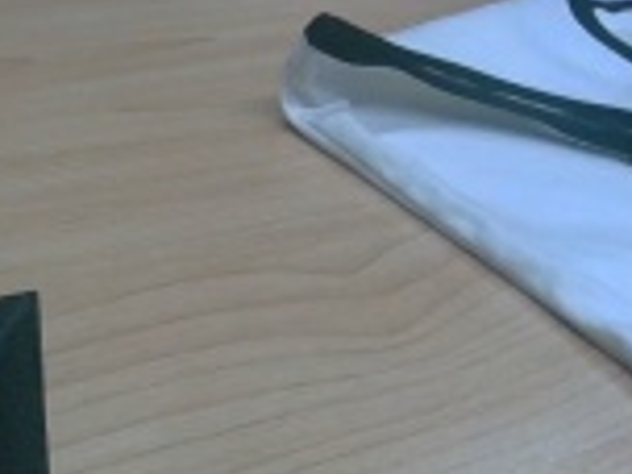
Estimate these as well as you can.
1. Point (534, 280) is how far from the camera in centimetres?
About 22.8cm.
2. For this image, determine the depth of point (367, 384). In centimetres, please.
About 19.4cm.
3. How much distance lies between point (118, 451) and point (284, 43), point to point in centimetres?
About 22.3cm.
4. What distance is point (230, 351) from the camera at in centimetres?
About 19.9cm.
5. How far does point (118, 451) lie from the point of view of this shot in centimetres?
About 17.1cm.
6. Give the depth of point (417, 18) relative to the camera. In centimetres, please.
About 39.8cm.
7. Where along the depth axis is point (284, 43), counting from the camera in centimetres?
About 35.9cm.
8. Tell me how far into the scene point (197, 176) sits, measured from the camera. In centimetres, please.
About 26.4cm.
